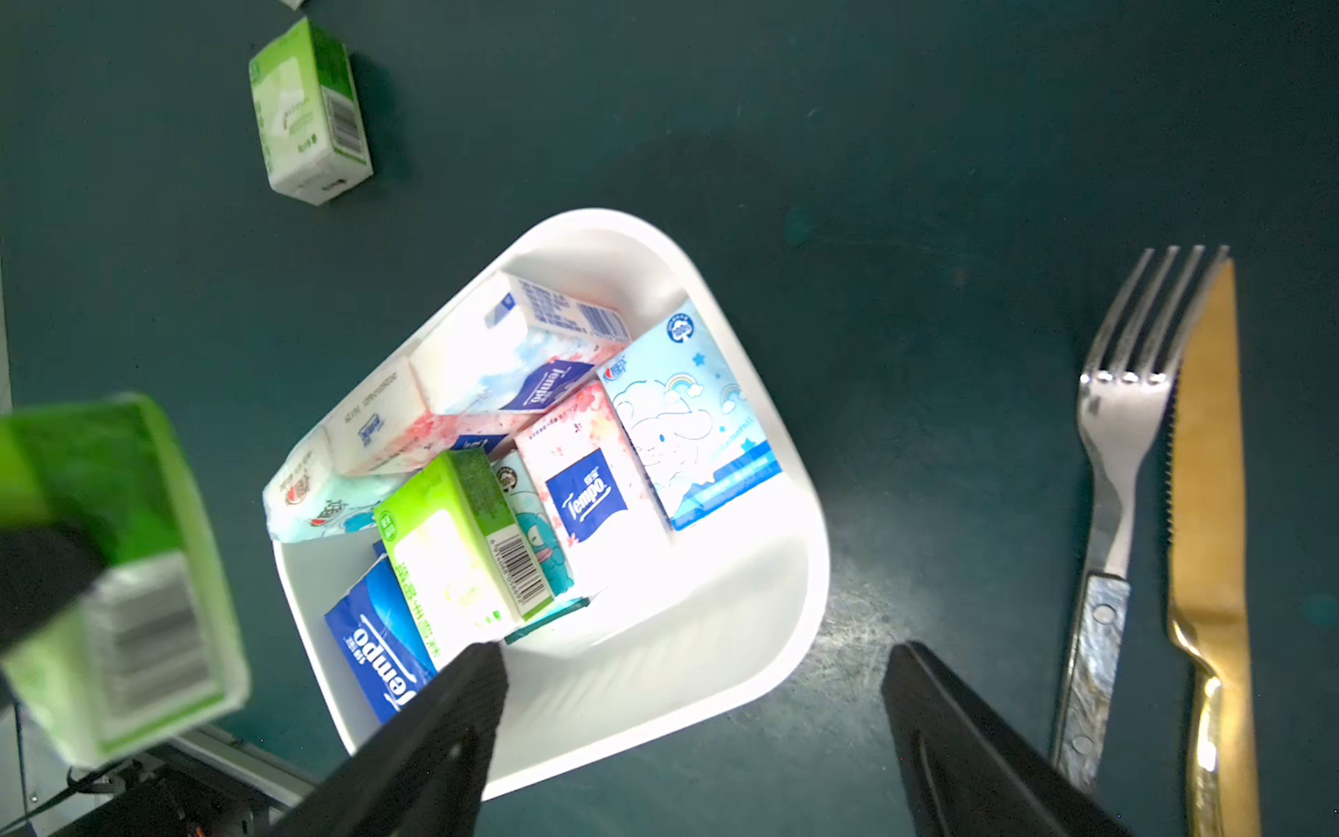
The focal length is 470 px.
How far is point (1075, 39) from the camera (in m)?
0.168
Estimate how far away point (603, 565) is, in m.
0.206
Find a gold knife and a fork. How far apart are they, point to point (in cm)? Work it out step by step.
Gold knife: at (1207, 450), depth ≈ 16.0 cm
Fork: at (1116, 450), depth ≈ 16.8 cm
Difference across the image ≈ 2.4 cm
Depth difference = 16.8 - 16.0 = 0.8 cm
Total distance = √(difference across the image² + depth difference²) = √(2.4² + 0.8²) = 2.5 cm
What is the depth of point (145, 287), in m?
0.372
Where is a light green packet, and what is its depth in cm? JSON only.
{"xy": [116, 562], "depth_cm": 9.1}
